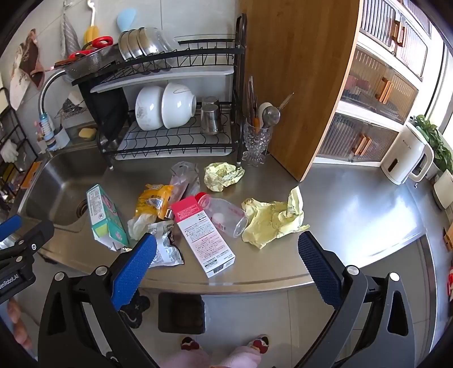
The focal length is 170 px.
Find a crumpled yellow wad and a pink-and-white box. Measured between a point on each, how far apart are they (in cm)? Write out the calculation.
Crumpled yellow wad: pixel (224, 174), depth ≈ 41.3 cm
Pink-and-white box: pixel (205, 235), depth ≈ 30.1 cm
Difference across the image ≈ 11.9 cm
Depth difference = 41.3 - 30.1 = 11.2 cm
Total distance = √(difference across the image² + depth difference²) = √(11.9² + 11.2²) = 16.3 cm
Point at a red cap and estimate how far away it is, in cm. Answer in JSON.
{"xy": [201, 195], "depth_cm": 37.8}
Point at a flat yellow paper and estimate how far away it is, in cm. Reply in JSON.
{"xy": [272, 221], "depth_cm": 34.3}
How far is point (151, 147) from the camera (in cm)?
41.6
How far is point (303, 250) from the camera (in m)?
0.099
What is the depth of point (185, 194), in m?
0.421
